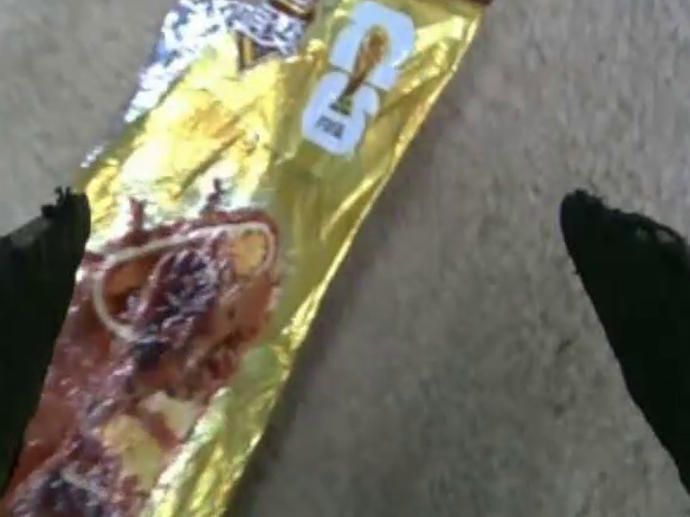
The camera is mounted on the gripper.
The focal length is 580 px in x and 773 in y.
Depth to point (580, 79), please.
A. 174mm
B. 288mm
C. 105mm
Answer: A. 174mm
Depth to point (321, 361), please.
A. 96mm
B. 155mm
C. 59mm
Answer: B. 155mm
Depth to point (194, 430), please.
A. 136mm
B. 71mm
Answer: A. 136mm
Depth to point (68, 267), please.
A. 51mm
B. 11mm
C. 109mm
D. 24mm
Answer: C. 109mm
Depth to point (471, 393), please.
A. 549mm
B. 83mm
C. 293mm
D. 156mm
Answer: D. 156mm
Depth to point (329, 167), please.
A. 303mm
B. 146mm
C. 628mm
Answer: B. 146mm
